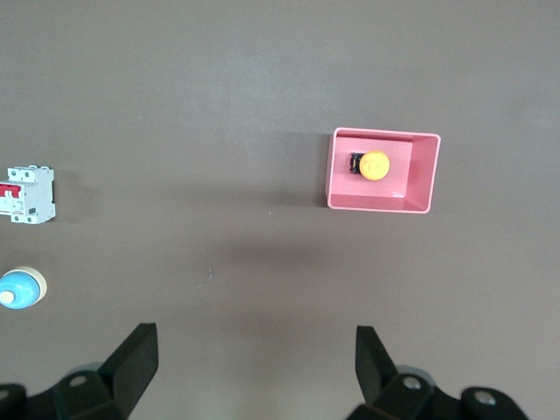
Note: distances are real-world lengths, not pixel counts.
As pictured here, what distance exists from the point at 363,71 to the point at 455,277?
0.371 meters

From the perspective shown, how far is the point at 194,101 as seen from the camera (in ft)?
1.619

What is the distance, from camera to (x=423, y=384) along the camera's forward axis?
0.104 meters

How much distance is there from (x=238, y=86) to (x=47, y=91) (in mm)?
274

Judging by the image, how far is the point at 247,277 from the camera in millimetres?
555

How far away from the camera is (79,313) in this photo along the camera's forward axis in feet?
1.824

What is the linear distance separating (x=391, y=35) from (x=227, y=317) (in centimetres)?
50.6

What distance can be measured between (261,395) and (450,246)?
1.380 ft

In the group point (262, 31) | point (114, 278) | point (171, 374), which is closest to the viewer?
point (262, 31)

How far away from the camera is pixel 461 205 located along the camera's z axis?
1.786 ft

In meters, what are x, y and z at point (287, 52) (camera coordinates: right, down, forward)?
(0.007, -0.228, 0.485)

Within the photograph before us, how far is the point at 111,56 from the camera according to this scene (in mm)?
476

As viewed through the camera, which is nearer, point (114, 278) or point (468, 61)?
point (468, 61)

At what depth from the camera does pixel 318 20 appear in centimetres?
47.8

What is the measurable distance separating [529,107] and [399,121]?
205 millimetres

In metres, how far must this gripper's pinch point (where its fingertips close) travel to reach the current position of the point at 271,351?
0.460

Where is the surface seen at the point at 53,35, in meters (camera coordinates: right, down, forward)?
(-0.318, -0.245, 0.467)

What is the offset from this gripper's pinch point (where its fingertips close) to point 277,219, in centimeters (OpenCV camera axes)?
(0.4, -4.7, 37.2)

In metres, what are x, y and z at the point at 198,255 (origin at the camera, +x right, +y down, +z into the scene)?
(-0.135, 0.070, 0.543)

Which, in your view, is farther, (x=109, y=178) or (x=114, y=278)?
(x=114, y=278)

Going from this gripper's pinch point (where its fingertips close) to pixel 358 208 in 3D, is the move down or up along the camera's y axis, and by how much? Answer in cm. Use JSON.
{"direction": "up", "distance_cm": 6.4}

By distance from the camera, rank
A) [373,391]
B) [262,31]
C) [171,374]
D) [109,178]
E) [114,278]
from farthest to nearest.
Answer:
[171,374], [114,278], [109,178], [262,31], [373,391]

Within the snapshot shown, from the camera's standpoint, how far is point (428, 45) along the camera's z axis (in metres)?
0.491

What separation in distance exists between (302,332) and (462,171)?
0.372 meters

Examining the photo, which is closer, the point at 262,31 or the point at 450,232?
the point at 262,31

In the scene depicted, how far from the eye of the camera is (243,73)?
0.488m

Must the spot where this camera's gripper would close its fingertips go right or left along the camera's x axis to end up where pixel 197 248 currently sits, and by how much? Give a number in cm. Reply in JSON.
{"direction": "left", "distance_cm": 12.5}
